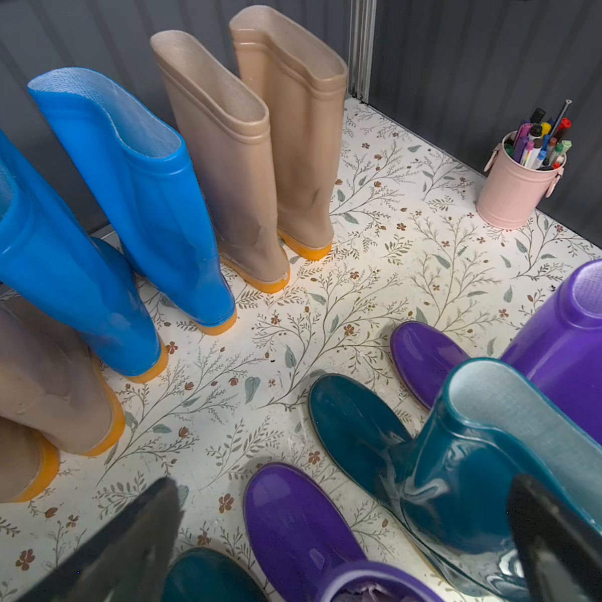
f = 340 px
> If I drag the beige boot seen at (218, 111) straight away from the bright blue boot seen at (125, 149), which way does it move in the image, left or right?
right
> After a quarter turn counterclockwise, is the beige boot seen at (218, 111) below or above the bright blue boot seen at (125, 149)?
above
